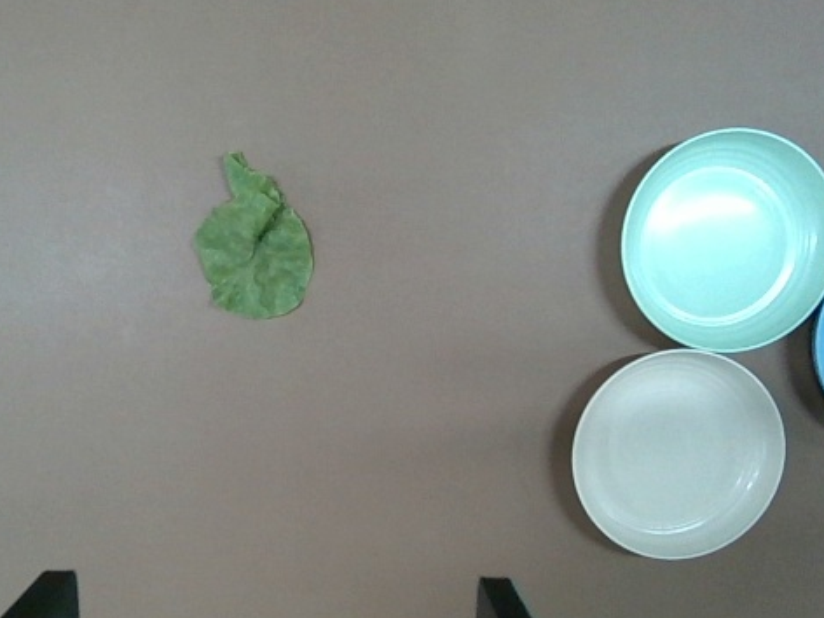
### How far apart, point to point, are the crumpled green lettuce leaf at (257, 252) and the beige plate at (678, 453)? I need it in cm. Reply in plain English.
Straight-line distance, the crumpled green lettuce leaf at (257, 252) to the beige plate at (678, 453): 43.9 cm.

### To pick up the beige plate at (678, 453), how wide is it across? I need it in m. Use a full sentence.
The physical width of the beige plate at (678, 453) comes out to 0.203 m.

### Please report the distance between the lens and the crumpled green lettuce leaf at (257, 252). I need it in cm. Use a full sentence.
The crumpled green lettuce leaf at (257, 252) lies at roughly 61.5 cm from the camera.

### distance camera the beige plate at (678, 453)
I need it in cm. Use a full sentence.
The beige plate at (678, 453) is at a depth of 63.9 cm.

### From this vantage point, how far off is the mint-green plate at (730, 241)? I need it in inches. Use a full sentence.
Relative to the camera, the mint-green plate at (730, 241) sits at a depth of 24.3 in.

